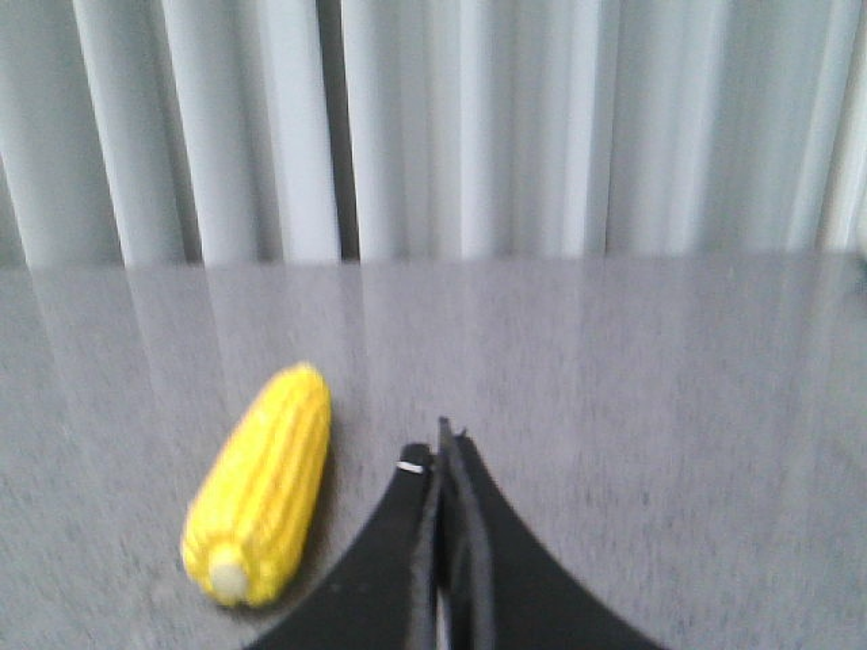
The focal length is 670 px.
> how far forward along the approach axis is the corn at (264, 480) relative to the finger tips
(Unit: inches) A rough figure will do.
6
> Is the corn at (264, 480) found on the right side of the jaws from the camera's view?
no
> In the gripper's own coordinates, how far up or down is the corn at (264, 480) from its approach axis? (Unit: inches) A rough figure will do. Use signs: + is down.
4
